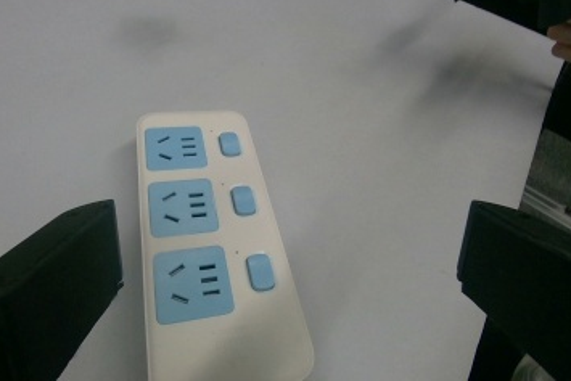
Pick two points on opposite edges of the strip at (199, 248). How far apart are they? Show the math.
Real size ~ 7.0 cm
Endpoints: (142, 251), (282, 244)
Apparent size = sqrt((282 - 142)**2 + (251 - 244)**2) = 140 px
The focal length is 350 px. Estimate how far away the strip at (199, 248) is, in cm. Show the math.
Depth = focal length * real size / apparent size = 350 * 7.0 / 140 = 17.5 cm
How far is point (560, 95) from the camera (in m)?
0.391
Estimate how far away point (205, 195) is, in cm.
19.2
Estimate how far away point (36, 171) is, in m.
0.218
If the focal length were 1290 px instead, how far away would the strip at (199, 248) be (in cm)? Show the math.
Depth = focal length * real size / apparent size = 1290 * 7.0 / 140 = 64.5 cm
